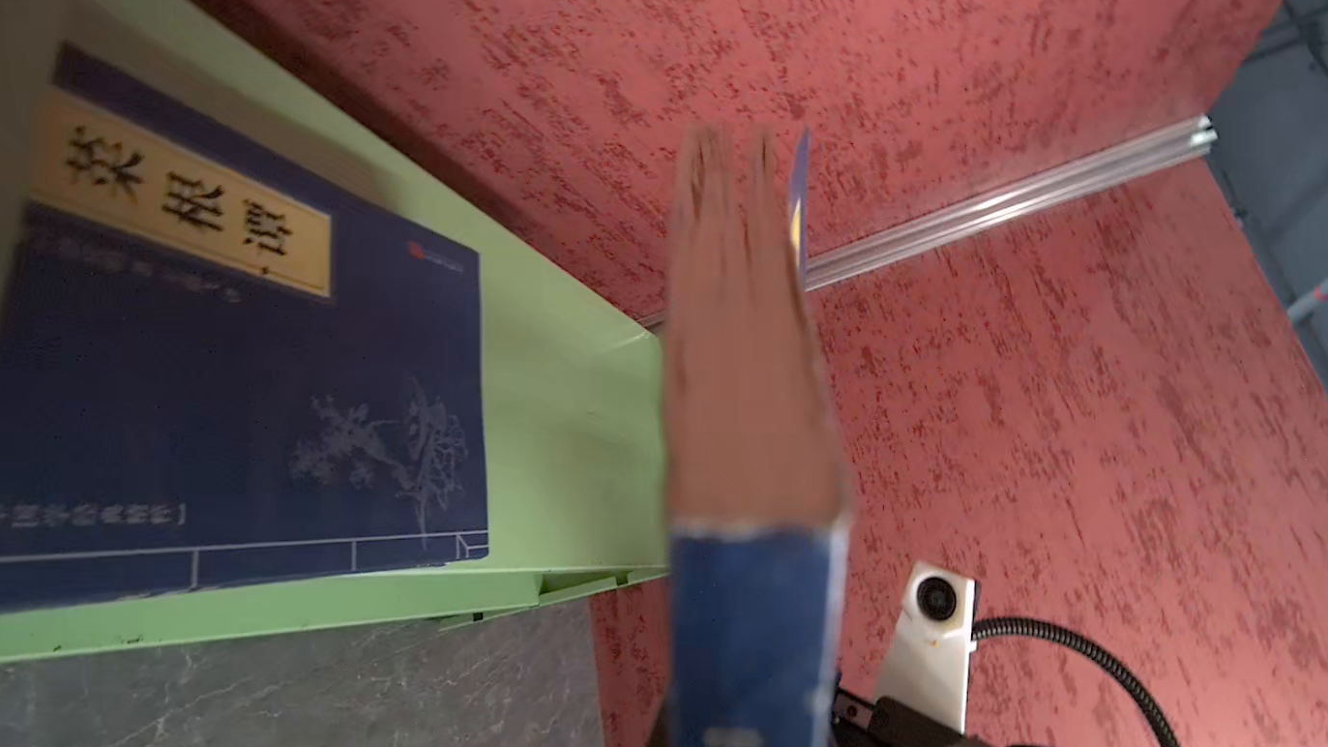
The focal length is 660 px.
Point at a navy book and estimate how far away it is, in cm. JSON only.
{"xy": [222, 417], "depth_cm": 18.5}
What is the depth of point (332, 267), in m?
0.234
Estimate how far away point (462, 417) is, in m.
0.279
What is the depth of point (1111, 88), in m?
0.708
